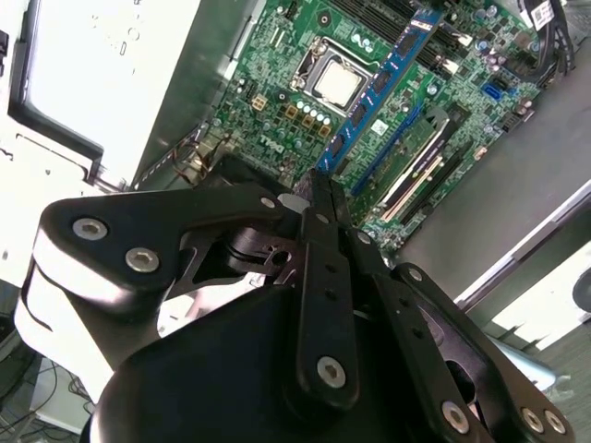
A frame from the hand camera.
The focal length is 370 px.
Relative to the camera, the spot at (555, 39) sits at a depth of 0.26 m.
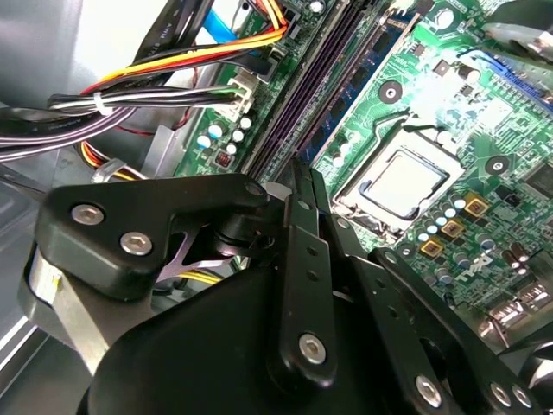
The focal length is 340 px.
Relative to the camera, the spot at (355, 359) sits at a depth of 0.07 m.
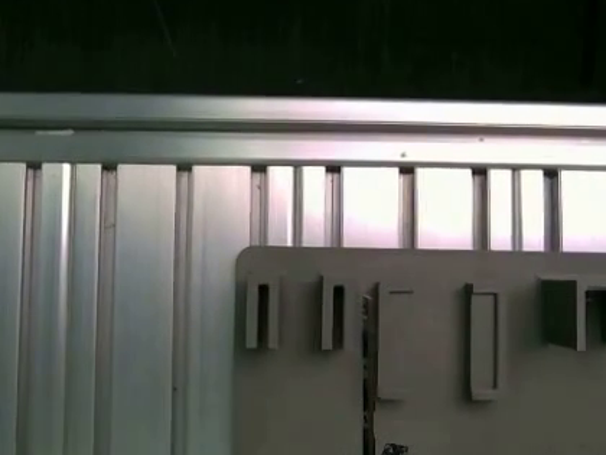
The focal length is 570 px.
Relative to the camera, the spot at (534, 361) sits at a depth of 0.29 m.
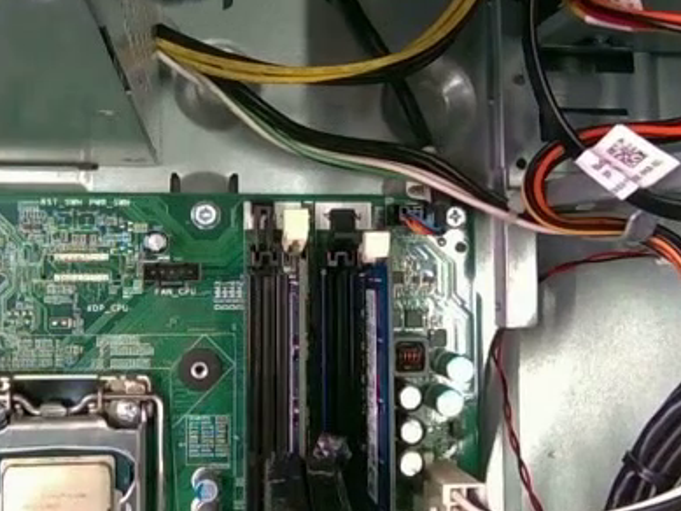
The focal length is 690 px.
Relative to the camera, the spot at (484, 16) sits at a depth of 0.22 m.
